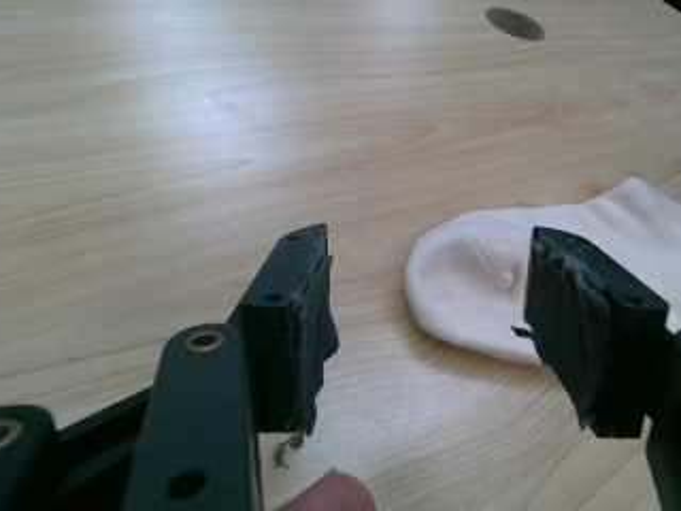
does the camera sit more than 4 inches from the point at column 447, row 277
Answer yes or no.
yes
What distance is the point at column 662, row 273 from the camera at?
7.6 inches
What distance separates the point at column 520, row 213 from the point at column 228, row 152?
5.1 inches
What's the difference between how far the point at column 520, row 213 is and how far the point at column 41, row 328 is from the camera?
2.5 inches
Report the depth value at the point at column 471, row 477.
5.1 inches
